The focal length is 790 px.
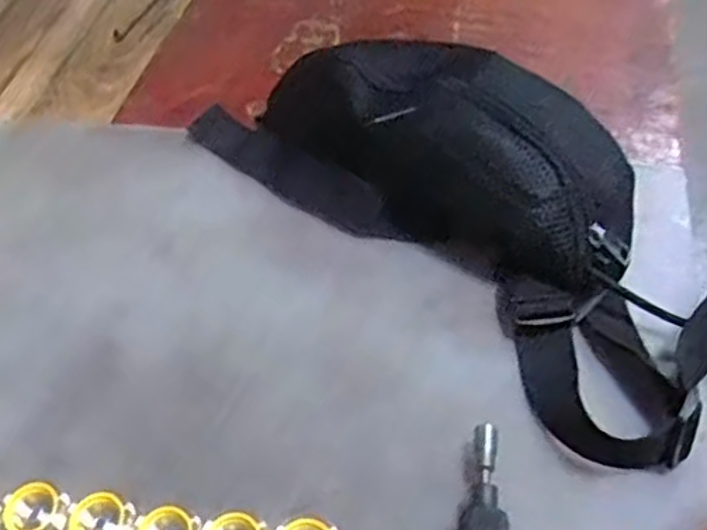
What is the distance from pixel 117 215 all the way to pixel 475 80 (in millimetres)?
264

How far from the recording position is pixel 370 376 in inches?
18.61

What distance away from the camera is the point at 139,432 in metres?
0.46

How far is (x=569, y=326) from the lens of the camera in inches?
18.54

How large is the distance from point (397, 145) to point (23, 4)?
1.624 feet

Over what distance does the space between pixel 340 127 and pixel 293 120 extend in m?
0.04

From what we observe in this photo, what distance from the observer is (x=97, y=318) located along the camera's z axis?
50.2cm

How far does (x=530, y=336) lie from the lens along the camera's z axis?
473 millimetres

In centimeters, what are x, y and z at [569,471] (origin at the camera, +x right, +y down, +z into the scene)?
(11.3, 10.8, 42.0)

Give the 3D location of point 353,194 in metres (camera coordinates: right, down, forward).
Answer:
(0.000, -0.049, 0.549)

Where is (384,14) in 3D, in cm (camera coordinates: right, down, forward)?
(2.8, -22.6, 71.5)

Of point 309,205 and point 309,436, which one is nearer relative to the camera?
point 309,436

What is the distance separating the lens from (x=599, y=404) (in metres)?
0.46

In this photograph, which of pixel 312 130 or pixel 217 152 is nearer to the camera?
pixel 312 130

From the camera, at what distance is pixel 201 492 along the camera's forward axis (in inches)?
17.31

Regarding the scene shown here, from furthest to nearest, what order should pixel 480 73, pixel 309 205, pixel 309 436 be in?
1. pixel 309 205
2. pixel 480 73
3. pixel 309 436

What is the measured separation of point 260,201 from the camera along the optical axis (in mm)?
558

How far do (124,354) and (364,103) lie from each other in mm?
220

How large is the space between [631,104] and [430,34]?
0.19m

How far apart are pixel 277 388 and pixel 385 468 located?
3.19 inches

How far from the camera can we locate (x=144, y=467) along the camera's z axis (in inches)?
17.65

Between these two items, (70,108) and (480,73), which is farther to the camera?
(70,108)

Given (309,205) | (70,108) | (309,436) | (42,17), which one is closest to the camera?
(309,436)
